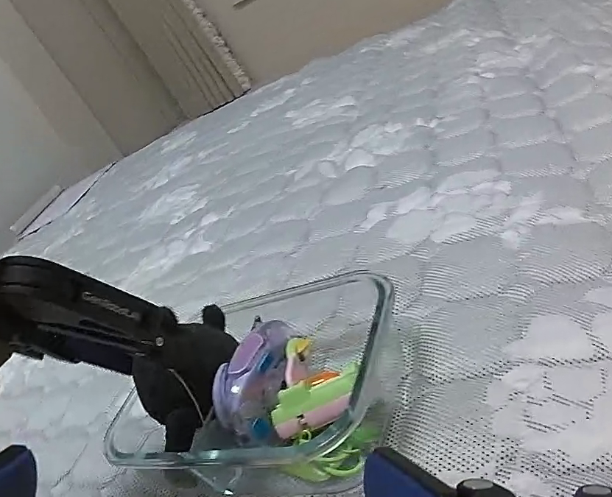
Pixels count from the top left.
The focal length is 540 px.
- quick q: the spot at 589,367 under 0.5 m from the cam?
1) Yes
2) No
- 1) Yes
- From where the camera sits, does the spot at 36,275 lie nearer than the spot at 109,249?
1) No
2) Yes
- 2) Yes
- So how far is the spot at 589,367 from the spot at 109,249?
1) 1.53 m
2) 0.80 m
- 2) 0.80 m
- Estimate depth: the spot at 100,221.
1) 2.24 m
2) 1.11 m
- 2) 1.11 m
